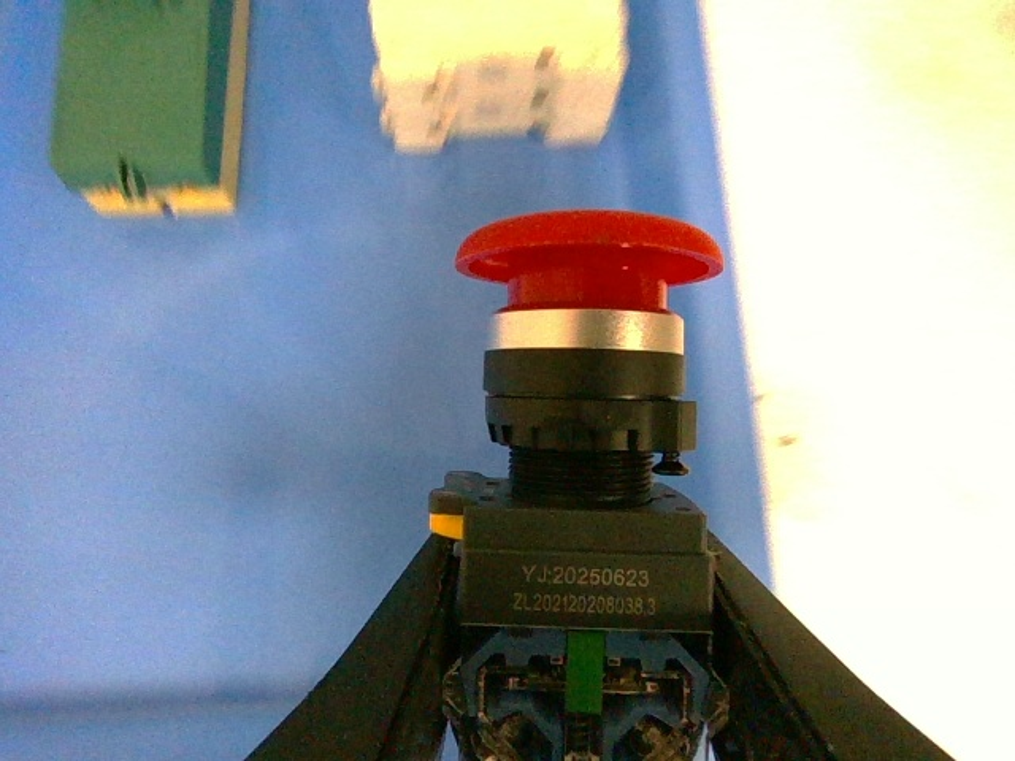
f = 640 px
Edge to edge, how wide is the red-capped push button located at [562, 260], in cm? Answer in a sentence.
The real-world width of the red-capped push button located at [562, 260] is close to 1.2 centimetres.

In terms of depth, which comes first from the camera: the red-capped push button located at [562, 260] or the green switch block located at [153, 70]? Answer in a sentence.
In the depth comparison of the red-capped push button located at [562, 260] and the green switch block located at [153, 70], the closer one is the red-capped push button.

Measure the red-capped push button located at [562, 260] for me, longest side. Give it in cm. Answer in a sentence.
Measured along its longest side, the red-capped push button located at [562, 260] is about 3.5 centimetres.

